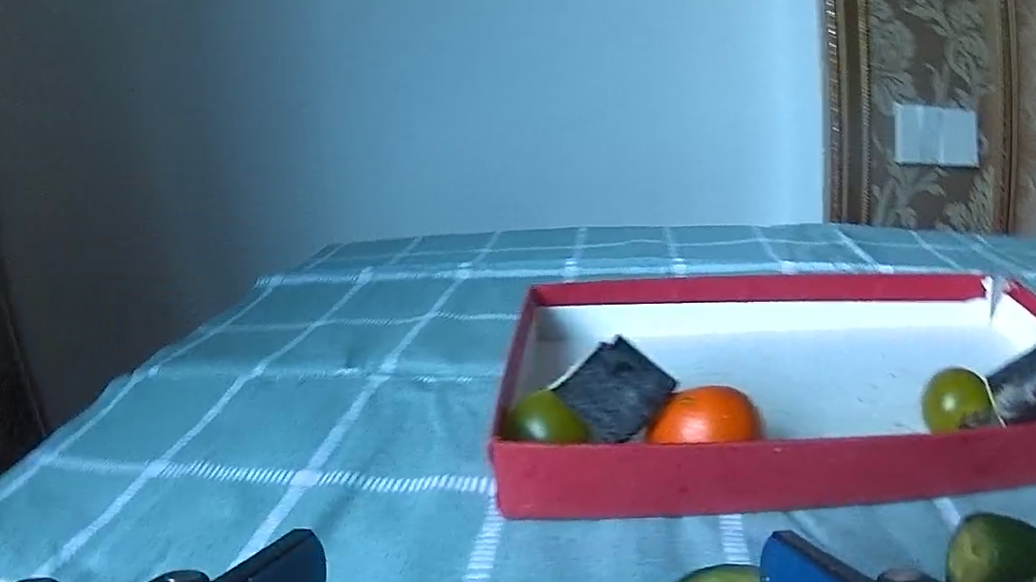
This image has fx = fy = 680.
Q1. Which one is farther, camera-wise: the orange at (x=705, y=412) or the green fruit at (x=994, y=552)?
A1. orange

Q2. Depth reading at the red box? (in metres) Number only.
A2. 0.360

